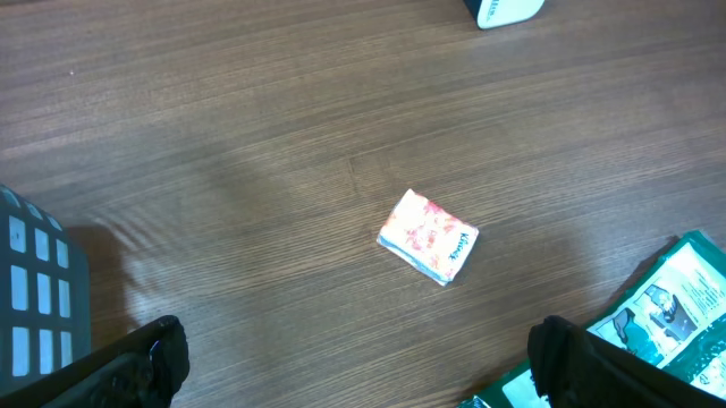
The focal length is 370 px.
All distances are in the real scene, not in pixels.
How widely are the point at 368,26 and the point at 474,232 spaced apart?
27.3 cm

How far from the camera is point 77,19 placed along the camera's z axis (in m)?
0.41

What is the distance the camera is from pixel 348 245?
0.34 m

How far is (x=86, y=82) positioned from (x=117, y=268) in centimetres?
20.7

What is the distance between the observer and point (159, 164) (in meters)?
0.35

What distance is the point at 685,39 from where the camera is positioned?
0.46 meters

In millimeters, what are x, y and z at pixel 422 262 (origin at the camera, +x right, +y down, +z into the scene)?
(49, 48, 309)

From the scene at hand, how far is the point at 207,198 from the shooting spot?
0.34 metres

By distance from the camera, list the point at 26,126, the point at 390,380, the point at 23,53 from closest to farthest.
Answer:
the point at 390,380 → the point at 26,126 → the point at 23,53

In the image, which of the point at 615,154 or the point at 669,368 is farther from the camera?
the point at 615,154

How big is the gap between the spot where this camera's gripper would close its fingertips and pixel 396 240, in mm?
219

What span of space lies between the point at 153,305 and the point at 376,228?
0.20 m

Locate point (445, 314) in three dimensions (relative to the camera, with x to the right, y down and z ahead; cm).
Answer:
(7.0, 9.5, 31.9)

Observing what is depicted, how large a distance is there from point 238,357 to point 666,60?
57.4 centimetres

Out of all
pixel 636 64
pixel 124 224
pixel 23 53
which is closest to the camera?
pixel 124 224

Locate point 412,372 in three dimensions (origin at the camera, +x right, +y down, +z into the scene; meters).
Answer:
(0.039, 0.137, 0.301)

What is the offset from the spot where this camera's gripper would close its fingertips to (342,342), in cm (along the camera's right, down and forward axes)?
(-1.8, 8.1, 21.0)

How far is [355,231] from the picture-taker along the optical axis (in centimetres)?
34.0

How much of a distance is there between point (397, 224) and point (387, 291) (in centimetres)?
6.0

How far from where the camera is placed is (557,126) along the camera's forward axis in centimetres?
39.7

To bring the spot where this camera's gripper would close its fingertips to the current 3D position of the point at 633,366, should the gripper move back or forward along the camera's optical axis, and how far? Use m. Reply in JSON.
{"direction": "back", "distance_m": 0.029}

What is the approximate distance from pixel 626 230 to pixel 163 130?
0.47 meters

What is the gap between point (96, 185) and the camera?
340 mm

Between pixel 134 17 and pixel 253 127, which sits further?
pixel 134 17

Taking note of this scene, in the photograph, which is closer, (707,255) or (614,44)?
(707,255)

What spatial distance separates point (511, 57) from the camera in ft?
1.40

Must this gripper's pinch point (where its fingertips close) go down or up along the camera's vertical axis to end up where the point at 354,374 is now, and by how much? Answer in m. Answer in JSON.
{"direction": "down", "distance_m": 0.104}
